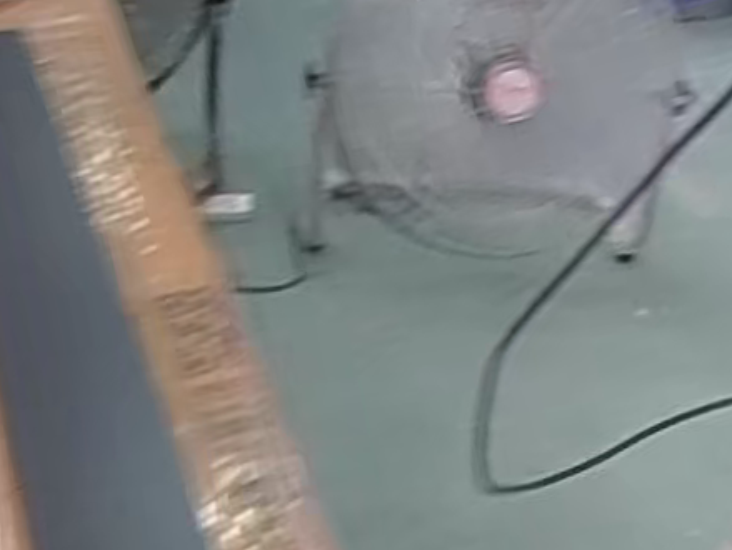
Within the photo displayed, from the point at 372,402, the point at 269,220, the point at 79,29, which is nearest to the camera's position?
the point at 79,29

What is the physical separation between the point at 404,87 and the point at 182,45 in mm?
385

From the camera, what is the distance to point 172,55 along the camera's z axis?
174.2 cm

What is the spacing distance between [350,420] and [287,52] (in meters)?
0.907

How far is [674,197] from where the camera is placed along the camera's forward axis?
5.812 feet

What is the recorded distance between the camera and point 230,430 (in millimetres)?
440

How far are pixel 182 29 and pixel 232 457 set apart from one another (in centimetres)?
138.8

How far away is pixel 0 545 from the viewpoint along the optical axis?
393 millimetres

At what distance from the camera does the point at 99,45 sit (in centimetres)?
65.5

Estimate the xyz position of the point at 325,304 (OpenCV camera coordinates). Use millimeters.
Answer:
(-56, 40, 1552)

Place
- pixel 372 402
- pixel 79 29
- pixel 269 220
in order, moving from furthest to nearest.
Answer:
pixel 269 220 > pixel 372 402 > pixel 79 29

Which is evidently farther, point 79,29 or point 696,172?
point 696,172

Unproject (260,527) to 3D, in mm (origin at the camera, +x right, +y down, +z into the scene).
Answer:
(-39, 94, 413)

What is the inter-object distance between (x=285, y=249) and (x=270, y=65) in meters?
0.573

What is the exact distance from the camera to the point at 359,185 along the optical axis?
1.747 metres

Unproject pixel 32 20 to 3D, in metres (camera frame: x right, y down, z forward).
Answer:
(-0.194, -0.148, 0.649)

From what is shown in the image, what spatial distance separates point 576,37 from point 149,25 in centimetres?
62.6

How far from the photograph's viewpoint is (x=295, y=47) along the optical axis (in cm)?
208.9

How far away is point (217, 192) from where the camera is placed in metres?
1.664

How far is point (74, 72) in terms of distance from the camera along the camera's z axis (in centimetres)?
62.1

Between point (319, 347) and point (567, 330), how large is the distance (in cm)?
40.4
